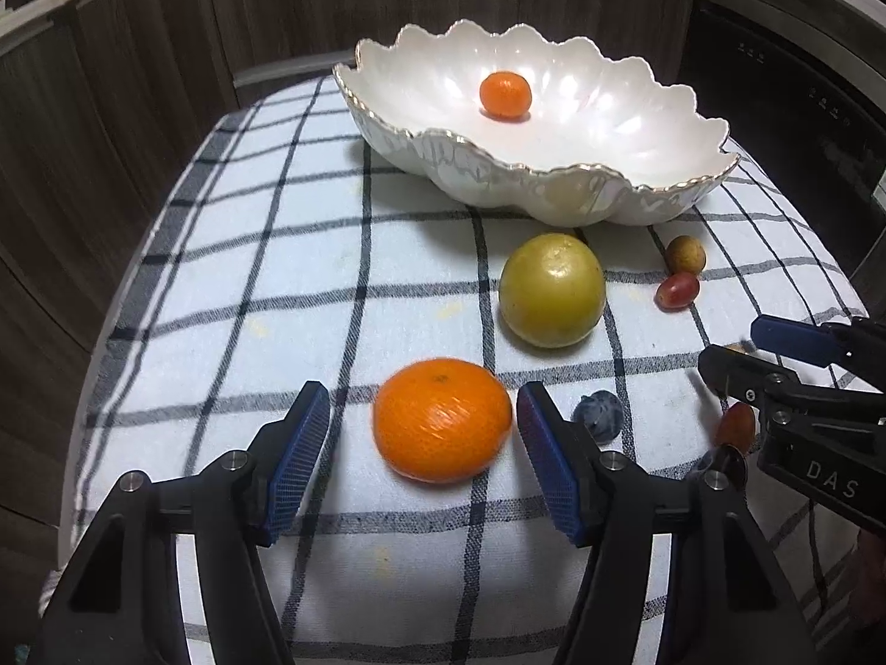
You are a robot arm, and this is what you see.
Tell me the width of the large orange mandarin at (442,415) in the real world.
Roughly 4.3 centimetres.

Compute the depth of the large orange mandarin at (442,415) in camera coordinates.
It's 10.3 centimetres away.

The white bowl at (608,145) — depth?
It's roughly 26.9 centimetres from the lens.

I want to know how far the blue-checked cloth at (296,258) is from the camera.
19.7 centimetres.

